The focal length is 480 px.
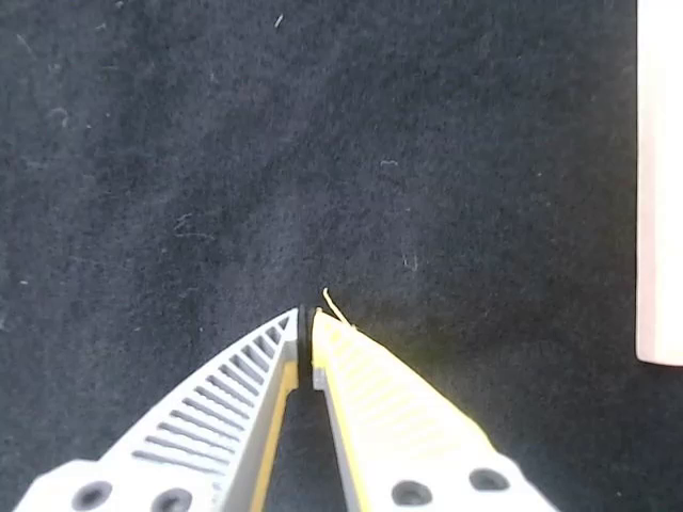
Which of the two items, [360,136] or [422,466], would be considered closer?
[422,466]

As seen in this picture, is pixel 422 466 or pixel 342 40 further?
pixel 342 40

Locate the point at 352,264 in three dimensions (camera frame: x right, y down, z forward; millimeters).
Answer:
(6, 4, 134)

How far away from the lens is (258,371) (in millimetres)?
103

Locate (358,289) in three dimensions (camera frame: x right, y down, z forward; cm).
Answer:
(0.8, 1.1, 13.3)

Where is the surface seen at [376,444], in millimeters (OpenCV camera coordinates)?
(8, 32, 81)

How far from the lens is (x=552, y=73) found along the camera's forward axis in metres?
0.140

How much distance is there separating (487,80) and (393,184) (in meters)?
0.040

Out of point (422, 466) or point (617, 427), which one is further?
point (617, 427)

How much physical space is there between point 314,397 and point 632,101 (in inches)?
4.81

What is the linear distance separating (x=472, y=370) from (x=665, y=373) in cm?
5.2

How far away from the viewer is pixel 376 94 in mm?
139

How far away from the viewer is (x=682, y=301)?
0.130 metres

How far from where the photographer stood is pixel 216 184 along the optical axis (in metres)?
0.136

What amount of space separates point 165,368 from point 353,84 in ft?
0.310

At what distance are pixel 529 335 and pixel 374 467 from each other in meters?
0.075

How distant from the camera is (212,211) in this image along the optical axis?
0.444 ft

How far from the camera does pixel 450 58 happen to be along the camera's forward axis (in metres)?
0.140

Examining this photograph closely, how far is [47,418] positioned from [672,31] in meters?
0.203

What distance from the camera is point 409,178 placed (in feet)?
0.448

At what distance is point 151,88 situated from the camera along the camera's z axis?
0.139 metres
